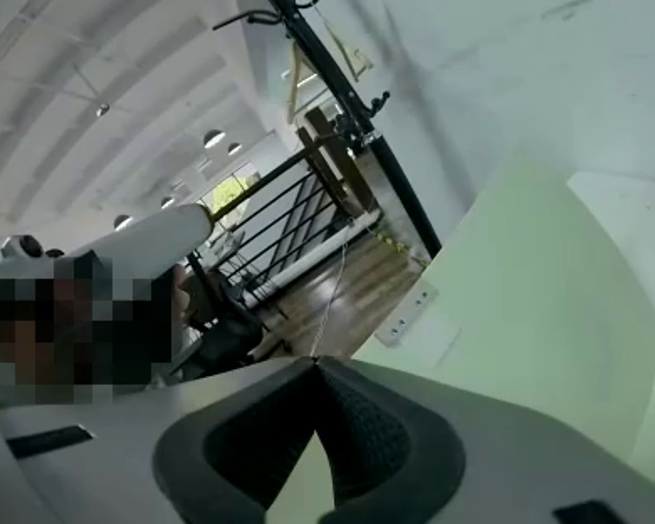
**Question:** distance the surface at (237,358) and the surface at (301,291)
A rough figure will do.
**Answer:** 107 cm

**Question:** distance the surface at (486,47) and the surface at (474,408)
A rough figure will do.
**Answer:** 61 cm

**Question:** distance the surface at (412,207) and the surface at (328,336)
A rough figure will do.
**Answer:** 121 cm

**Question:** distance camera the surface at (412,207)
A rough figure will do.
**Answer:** 71 cm

